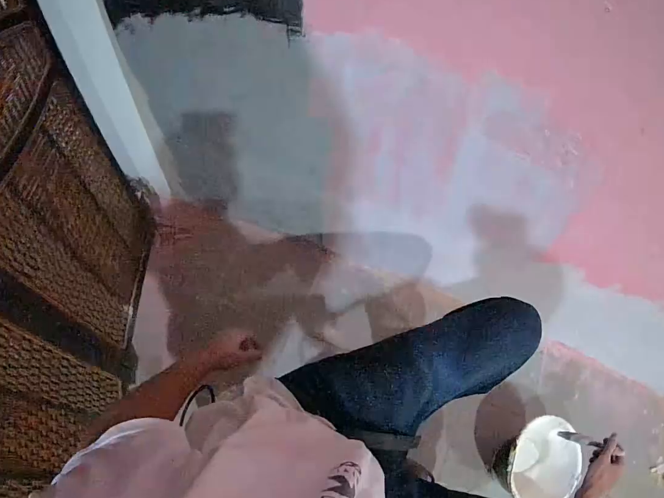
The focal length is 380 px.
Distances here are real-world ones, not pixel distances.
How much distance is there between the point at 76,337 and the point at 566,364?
64.63 inches

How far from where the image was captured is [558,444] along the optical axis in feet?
2.936

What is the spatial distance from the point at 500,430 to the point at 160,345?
4.062ft

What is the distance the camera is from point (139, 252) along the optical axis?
113.0 centimetres

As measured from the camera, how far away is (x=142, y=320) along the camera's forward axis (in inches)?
46.85

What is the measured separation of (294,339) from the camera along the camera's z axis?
120.3 cm

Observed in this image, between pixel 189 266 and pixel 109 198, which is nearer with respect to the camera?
pixel 109 198

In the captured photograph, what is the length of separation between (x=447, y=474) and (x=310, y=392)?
0.784 m

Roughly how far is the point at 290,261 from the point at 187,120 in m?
0.586

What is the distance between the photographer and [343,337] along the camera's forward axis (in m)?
1.230

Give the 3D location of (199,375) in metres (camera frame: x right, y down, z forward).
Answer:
(-0.469, 0.441, 1.209)

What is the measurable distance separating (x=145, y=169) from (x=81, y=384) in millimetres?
794

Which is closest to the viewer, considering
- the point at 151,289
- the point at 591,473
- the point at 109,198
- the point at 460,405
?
the point at 591,473

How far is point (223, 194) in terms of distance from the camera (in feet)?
4.206

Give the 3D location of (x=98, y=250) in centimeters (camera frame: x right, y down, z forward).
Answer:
(-61.0, -1.4, 85.1)

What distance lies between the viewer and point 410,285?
127.6 cm

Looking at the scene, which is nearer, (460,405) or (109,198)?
(109,198)

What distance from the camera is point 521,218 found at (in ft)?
2.953

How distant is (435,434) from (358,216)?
2.382ft

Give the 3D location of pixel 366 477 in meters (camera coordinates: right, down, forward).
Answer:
(0.039, 0.224, 0.320)

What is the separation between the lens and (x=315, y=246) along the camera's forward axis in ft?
4.221

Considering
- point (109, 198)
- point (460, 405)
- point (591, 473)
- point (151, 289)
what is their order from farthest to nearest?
point (151, 289)
point (460, 405)
point (109, 198)
point (591, 473)
